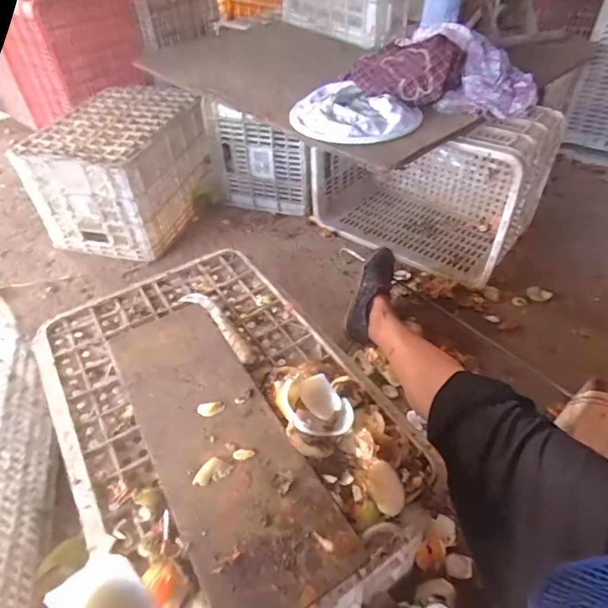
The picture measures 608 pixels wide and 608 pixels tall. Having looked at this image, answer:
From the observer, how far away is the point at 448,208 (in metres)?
1.238

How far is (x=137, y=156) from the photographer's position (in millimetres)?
1010

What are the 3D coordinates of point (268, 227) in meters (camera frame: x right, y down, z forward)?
(-0.101, -0.218, 1.247)

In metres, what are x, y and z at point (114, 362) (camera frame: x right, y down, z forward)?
(-0.248, 0.077, 0.575)

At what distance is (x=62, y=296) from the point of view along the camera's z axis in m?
1.057

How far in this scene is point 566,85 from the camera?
3.755 feet

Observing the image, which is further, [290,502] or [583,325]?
[583,325]

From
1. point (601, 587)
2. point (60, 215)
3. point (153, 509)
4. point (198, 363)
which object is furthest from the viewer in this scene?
point (60, 215)

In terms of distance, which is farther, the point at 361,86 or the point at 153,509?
the point at 361,86

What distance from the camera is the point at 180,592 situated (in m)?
0.378

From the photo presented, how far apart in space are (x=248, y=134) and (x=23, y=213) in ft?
2.344

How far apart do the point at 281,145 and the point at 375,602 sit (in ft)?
3.184

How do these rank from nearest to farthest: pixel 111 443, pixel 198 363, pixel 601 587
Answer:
pixel 601 587 < pixel 111 443 < pixel 198 363

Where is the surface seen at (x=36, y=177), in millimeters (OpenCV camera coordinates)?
(-627, -296, 1034)

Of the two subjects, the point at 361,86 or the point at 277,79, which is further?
the point at 277,79

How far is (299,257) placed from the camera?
1.165 metres

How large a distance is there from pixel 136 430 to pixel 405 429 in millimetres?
303

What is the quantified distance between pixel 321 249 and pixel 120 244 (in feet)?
1.698

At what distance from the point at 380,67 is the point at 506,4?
0.687 metres

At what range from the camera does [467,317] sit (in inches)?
38.61

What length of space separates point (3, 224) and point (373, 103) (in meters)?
1.064

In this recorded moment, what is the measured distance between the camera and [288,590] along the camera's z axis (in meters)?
0.374

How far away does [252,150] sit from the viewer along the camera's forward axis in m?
1.157
